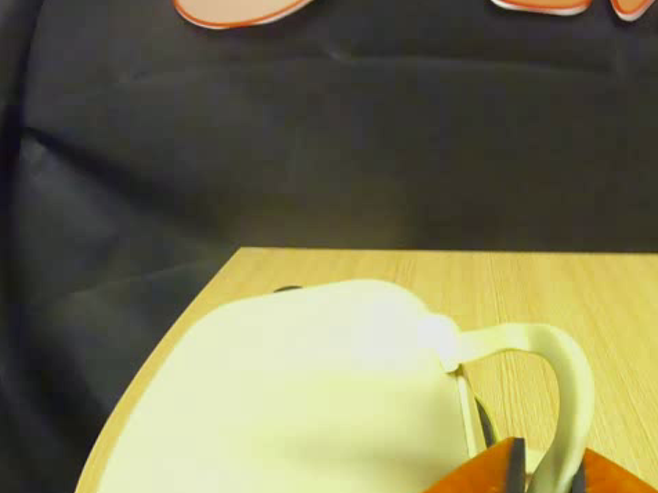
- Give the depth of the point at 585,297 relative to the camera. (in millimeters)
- 552 mm
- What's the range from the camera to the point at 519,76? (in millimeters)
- 494 mm
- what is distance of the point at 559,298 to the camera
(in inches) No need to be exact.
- 22 in
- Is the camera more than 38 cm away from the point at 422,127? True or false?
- true
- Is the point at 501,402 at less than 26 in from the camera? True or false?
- true
